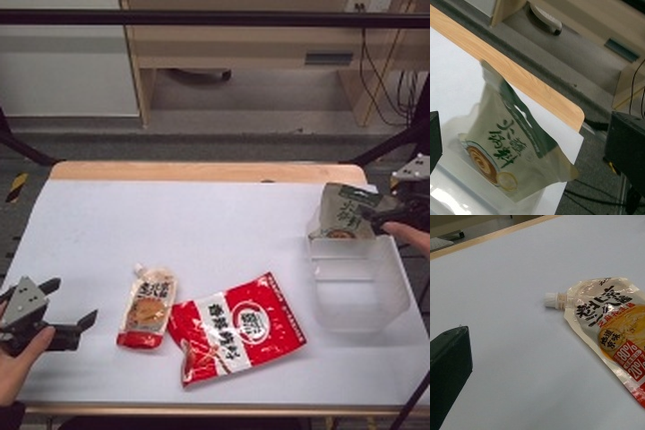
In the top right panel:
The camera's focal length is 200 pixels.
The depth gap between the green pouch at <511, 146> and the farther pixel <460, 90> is 12.4 cm.
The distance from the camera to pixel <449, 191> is 24.8 cm.
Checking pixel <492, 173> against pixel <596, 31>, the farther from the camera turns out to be pixel <596, 31>.
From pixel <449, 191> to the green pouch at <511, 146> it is 11.7 cm.
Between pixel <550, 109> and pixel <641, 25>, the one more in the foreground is pixel <550, 109>.
